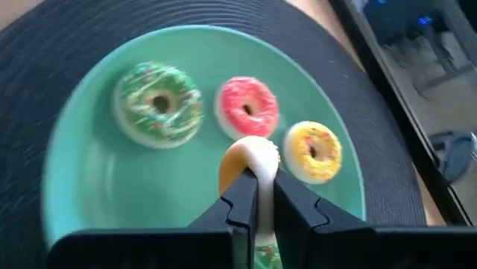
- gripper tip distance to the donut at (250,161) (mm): 14
